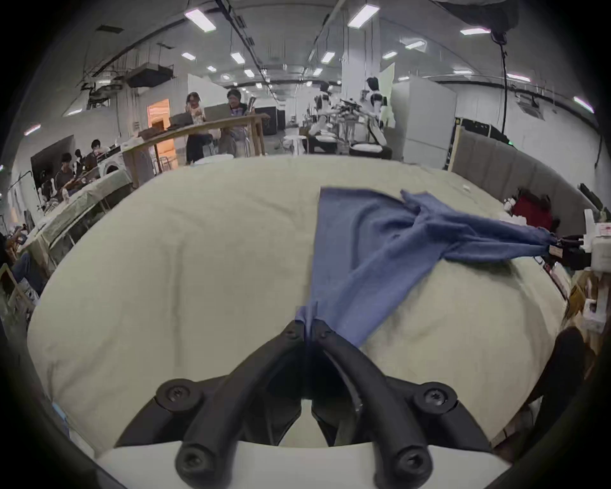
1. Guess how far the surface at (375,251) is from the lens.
0.238m
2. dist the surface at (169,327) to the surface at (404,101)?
3.766m
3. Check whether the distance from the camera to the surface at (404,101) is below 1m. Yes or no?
no
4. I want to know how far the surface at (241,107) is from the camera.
1.518m
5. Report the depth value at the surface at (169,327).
0.158m
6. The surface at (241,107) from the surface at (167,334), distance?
2.176m
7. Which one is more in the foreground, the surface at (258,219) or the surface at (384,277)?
the surface at (384,277)
